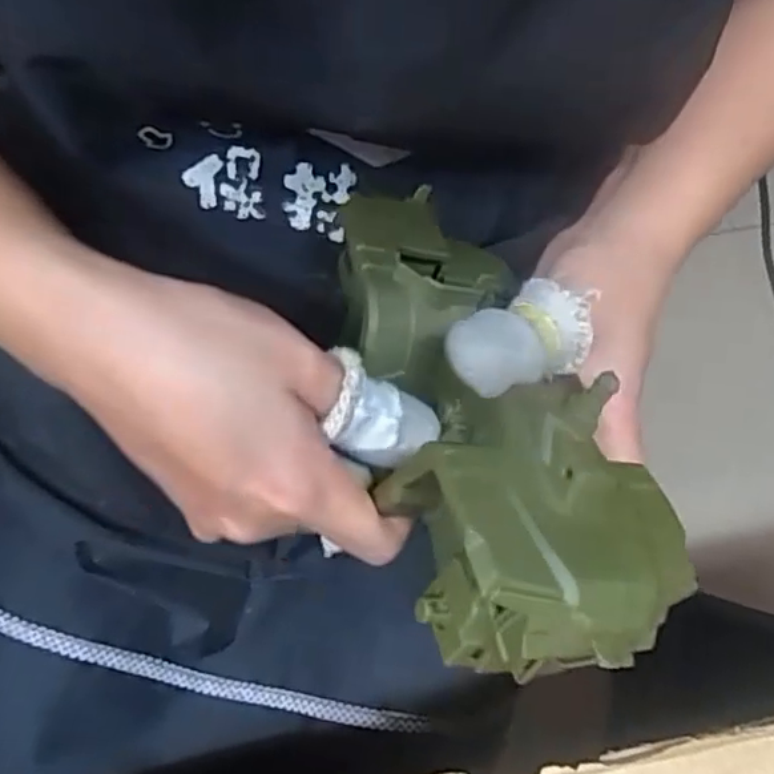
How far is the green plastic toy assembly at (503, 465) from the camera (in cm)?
22.8
